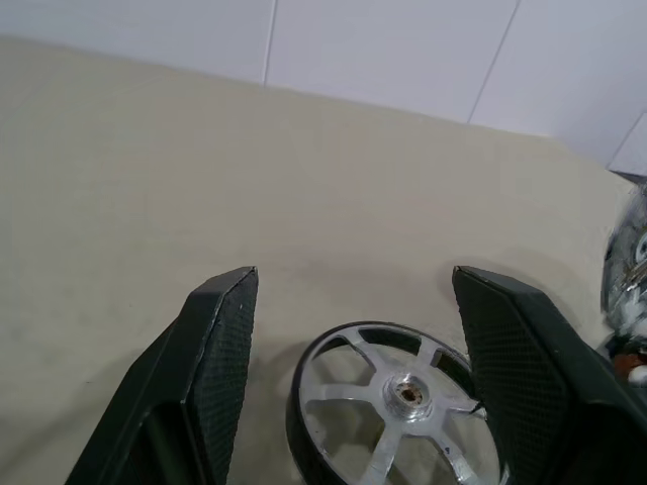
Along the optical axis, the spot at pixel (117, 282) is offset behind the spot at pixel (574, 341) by 5 in.
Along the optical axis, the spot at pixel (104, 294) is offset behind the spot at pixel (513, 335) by 5 in.
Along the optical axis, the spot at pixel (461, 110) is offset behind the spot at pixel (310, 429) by 24 in.
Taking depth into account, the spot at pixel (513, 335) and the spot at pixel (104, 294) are 7 in apart.
